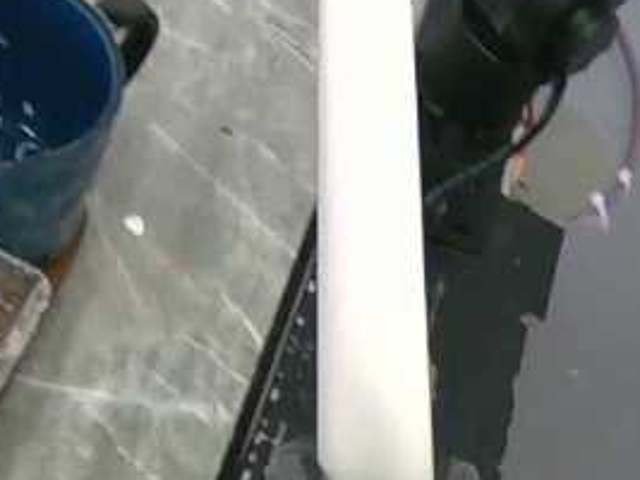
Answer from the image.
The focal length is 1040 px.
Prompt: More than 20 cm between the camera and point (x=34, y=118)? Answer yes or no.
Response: Yes

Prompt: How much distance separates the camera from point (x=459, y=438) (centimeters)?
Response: 47.3 cm

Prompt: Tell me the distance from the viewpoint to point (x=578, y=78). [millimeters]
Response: 647 mm

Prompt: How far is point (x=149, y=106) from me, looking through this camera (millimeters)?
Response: 521 mm

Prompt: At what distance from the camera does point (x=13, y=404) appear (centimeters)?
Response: 41.8 cm

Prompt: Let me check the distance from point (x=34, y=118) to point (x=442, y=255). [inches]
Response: 8.2 in

